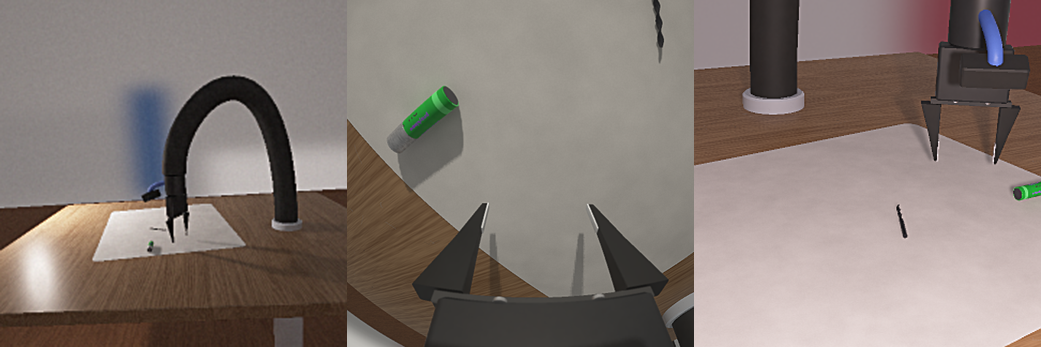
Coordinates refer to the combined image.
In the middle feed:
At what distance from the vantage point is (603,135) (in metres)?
0.126

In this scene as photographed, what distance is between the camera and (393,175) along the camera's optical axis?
0.468 ft

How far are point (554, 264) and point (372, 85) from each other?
0.648ft

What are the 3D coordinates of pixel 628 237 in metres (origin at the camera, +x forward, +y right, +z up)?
(0.164, 0.090, -0.054)

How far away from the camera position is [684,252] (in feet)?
0.583

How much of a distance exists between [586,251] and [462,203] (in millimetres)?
109

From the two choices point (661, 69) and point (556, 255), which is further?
point (556, 255)

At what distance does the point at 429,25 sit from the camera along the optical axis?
9.8cm

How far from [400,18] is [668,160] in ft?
0.654

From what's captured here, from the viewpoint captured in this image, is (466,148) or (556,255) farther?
(556,255)

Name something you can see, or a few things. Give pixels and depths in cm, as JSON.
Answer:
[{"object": "battery", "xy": [422, 119], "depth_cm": 10.9}]

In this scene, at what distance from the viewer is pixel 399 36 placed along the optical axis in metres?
0.100

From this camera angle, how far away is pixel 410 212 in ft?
0.515

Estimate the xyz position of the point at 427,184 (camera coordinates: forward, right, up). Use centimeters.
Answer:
(14.4, -6.5, -0.8)

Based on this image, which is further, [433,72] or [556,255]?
[556,255]

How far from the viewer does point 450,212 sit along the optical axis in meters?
0.155

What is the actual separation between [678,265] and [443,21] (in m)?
0.307

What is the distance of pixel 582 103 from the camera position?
118 mm
